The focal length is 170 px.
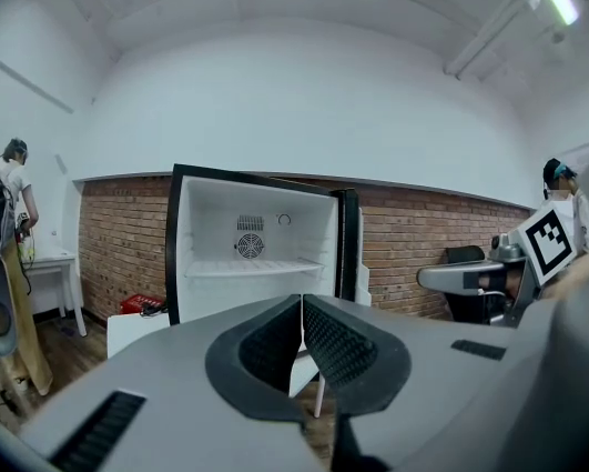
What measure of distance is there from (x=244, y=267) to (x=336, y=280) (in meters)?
0.251

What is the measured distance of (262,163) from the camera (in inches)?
34.33

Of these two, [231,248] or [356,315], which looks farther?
[231,248]

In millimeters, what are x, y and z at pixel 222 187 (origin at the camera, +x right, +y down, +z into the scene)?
(-150, -98, 322)

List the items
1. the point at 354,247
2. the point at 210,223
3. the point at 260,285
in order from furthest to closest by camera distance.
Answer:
the point at 260,285
the point at 210,223
the point at 354,247

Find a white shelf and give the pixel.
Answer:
[240, 267]

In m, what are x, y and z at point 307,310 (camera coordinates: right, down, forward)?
(0.008, 0.048, 0.105)

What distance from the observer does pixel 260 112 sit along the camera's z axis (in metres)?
0.848

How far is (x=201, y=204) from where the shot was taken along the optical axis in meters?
0.448

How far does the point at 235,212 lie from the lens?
1.693 ft

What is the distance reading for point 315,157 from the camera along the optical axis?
87.1cm

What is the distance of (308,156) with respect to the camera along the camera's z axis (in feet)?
2.855

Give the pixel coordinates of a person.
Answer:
[16, 174]

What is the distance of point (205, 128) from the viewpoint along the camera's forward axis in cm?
85.0

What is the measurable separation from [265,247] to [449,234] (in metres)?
1.414

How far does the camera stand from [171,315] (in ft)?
0.893

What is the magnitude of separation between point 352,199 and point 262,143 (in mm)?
707

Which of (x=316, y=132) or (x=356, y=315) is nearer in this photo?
(x=356, y=315)

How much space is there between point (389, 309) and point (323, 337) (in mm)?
1252
